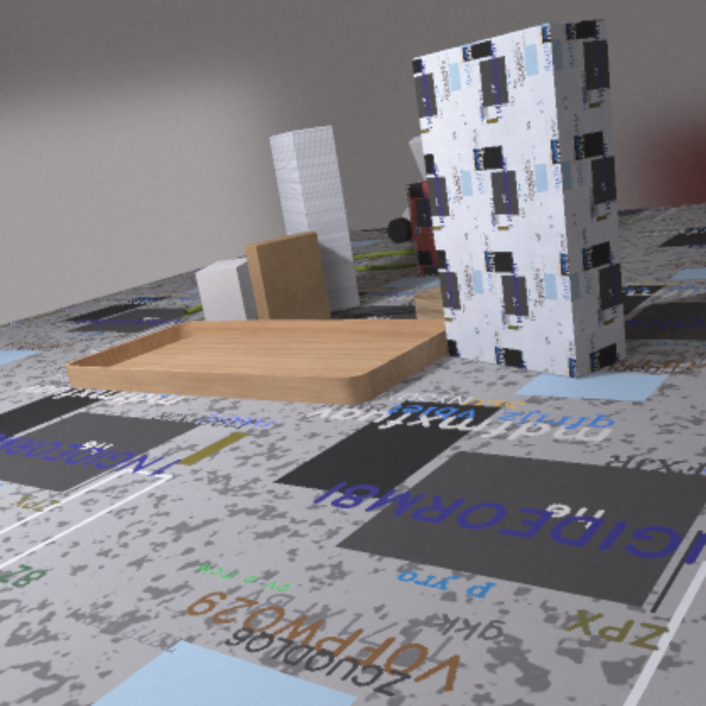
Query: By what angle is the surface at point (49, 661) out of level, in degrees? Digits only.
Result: 0
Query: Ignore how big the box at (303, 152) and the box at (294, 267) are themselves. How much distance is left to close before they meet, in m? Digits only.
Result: 0.006
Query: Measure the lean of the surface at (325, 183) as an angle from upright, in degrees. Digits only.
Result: 0
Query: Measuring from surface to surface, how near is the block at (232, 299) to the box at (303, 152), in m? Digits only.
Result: 0.038
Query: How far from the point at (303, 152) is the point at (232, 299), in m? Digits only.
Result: 0.138
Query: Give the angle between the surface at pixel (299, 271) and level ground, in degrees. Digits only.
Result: 90
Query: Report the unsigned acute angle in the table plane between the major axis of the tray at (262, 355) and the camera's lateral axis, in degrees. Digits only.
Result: 35
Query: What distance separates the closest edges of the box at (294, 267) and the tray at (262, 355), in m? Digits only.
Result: 0.014
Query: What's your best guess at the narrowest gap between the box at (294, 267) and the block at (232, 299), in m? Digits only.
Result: 0.038
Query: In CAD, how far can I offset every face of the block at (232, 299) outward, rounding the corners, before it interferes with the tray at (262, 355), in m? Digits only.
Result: 0.027
